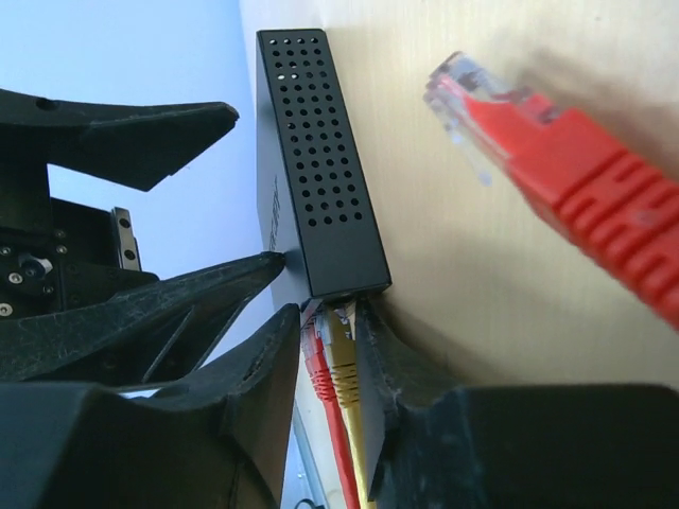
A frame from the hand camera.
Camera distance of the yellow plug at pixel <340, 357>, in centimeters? approximately 14.9cm
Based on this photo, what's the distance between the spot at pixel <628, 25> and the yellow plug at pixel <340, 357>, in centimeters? approximately 12.4cm
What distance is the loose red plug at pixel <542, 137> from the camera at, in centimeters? approximately 4.5cm
